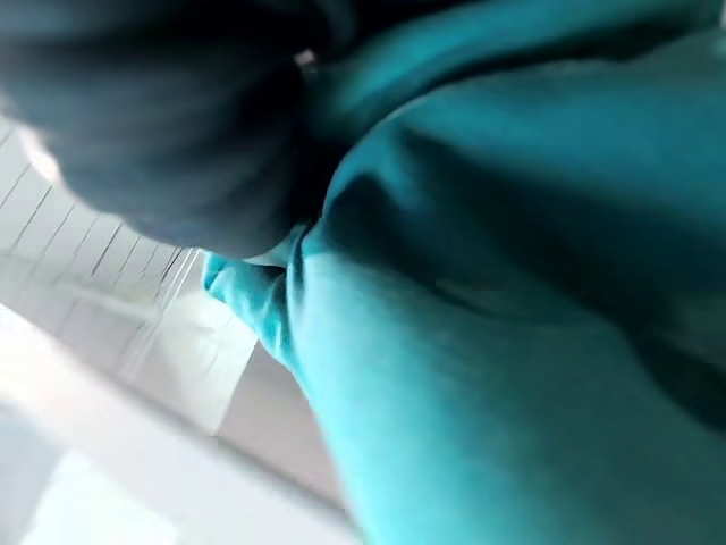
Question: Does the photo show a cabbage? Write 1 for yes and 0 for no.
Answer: 0

Question: Roughly how far is the point at 625,334 from the point at 706,84 in the actual scene? Answer in a sentence.
Answer: As the crow flies, the point at 625,334 to the point at 706,84 is 4.9 cm.

Question: what depth is the teal cloth at pixel 509,284 at
Answer in a sentence.
Answer: From the lens, the teal cloth at pixel 509,284 is about 7.3 cm away.

